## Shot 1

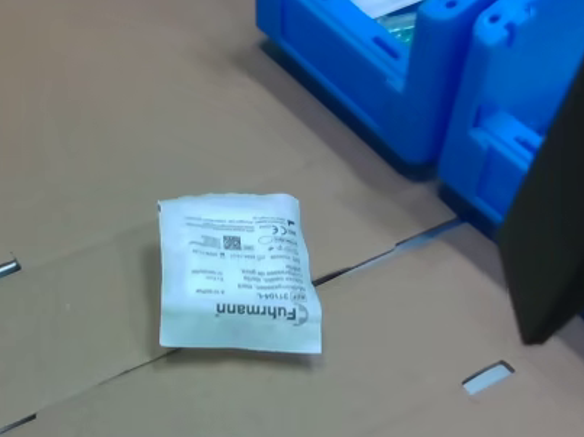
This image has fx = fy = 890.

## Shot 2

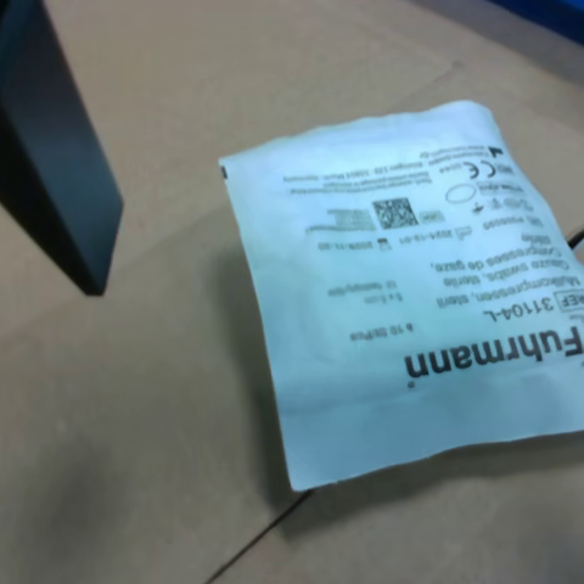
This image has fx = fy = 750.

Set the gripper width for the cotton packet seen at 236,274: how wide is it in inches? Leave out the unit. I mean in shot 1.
2.7
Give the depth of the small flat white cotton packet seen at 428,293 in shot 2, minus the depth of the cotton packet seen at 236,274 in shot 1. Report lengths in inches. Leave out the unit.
-10.0
